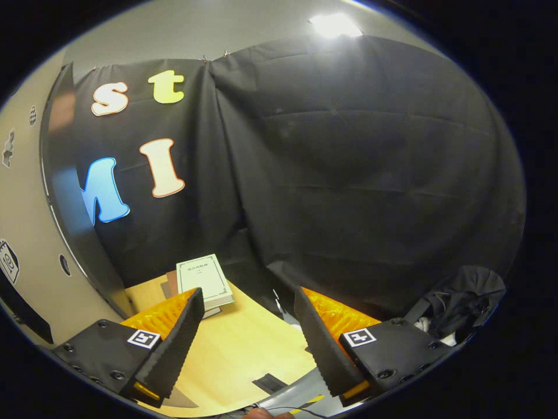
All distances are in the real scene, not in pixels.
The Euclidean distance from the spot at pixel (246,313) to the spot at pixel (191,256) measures 51 cm.
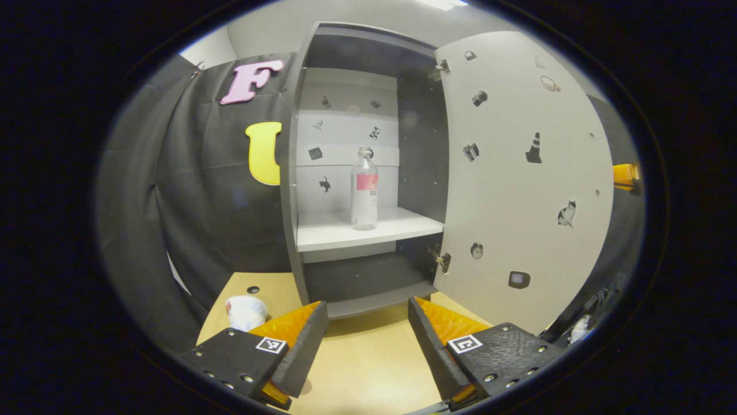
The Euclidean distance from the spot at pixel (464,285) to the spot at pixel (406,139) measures 56 cm.
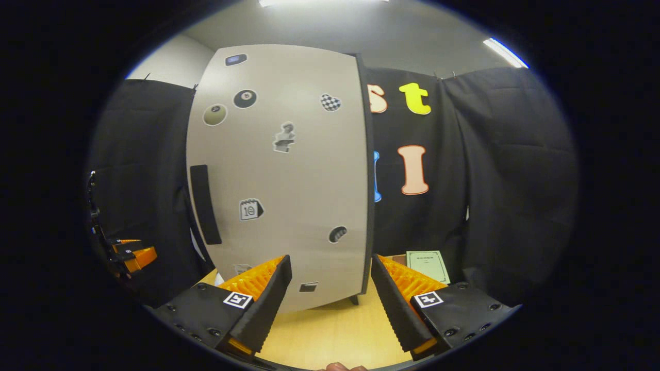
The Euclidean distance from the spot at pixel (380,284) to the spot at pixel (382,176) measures 80 cm.
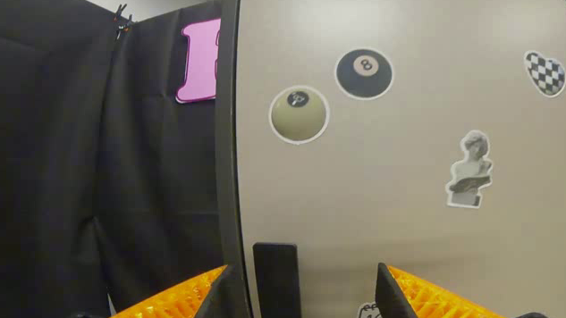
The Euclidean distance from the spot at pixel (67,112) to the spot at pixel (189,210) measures 59 cm.
